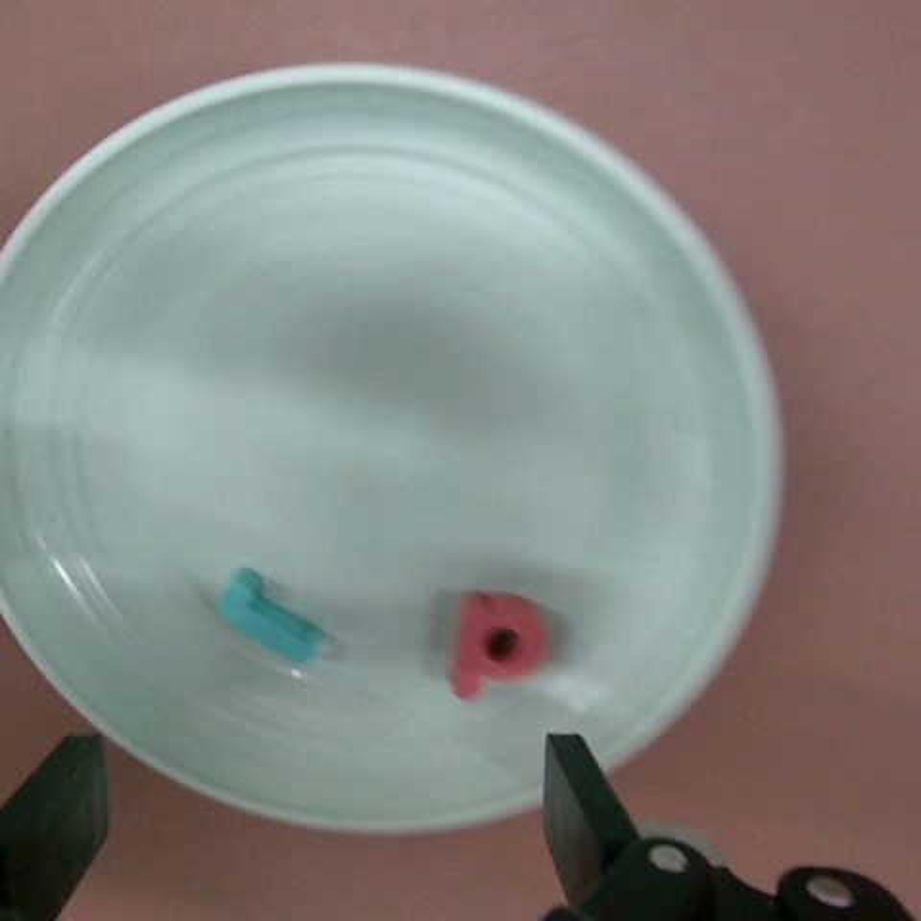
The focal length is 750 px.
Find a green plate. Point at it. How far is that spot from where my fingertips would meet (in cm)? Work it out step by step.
Where the fingertips would meet: at (327, 750), depth ~ 16.4 cm
Green plate: at (369, 231), depth ~ 17.6 cm
Ahead = object depth - fingertip depth = 17.6 - 16.4 = 1.2 cm
Right of the fingertips ~ 0.9 cm
Down from the fingertips ~ -11.9 cm
Distance = sqrt(ahead**2 + right**2 + down**2) = sqrt(1.2**2 + 0.9**2 + (-11.9)**2) = 12.0 cm
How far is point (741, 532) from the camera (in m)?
0.18
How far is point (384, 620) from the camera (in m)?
0.21
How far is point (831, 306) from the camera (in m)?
0.18
